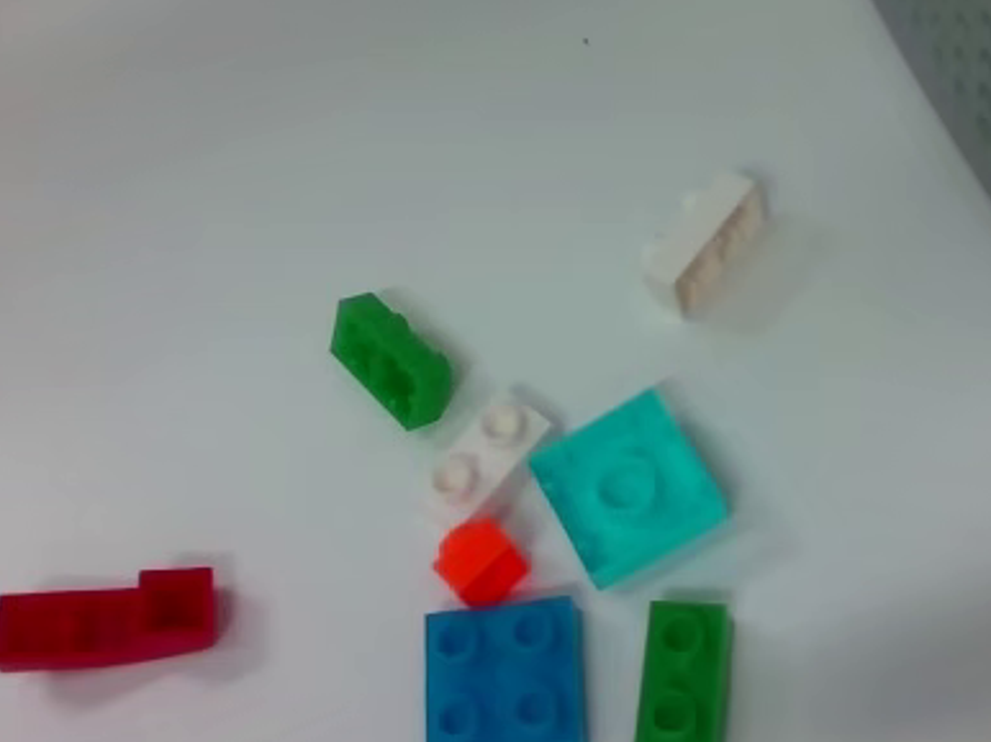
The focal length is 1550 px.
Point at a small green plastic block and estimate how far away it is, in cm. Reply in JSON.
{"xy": [386, 355], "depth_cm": 34.9}
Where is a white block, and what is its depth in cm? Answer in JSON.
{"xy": [717, 227], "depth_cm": 34.3}
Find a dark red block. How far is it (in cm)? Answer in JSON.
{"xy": [78, 630], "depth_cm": 33.8}
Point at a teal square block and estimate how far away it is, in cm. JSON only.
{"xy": [630, 491], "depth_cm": 32.4}
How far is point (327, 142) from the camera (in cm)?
40.2
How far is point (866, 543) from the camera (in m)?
0.315
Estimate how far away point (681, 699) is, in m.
0.299
